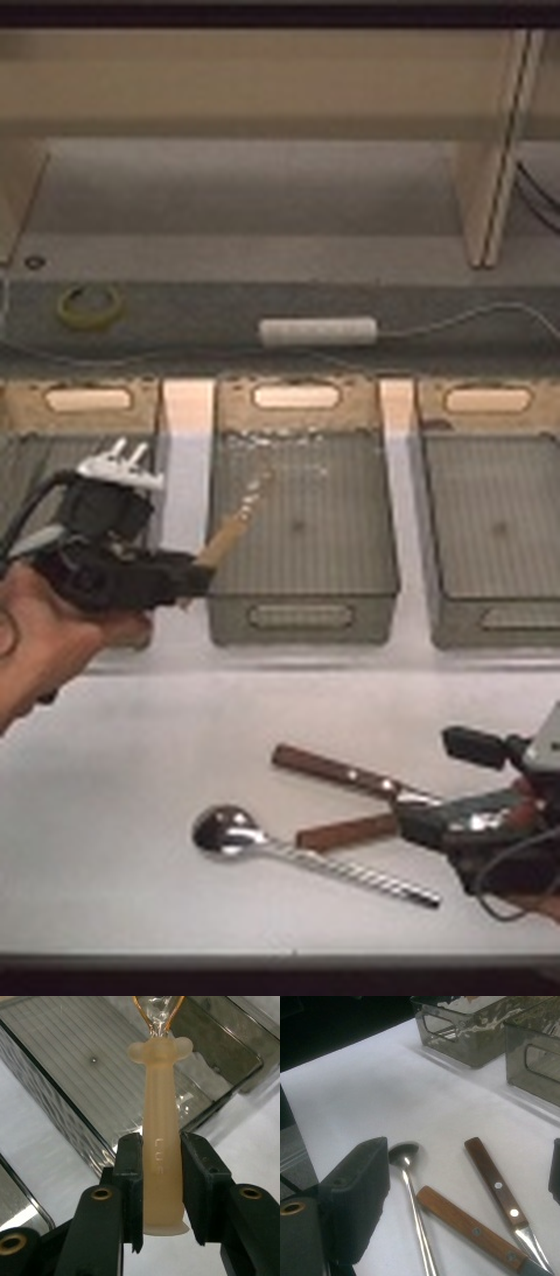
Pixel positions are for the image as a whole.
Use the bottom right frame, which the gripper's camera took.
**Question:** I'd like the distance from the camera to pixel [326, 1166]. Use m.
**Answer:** Approximately 0.285 m.

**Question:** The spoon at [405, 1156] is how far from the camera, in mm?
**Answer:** Close to 253 mm.

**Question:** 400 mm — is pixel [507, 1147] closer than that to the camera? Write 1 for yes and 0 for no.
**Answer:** 1

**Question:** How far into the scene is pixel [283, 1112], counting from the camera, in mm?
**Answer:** Roughly 1362 mm from the viewpoint.

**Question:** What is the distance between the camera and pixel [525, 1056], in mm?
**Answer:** 258 mm, roughly.

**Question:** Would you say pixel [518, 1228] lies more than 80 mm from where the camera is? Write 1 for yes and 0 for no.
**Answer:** 1

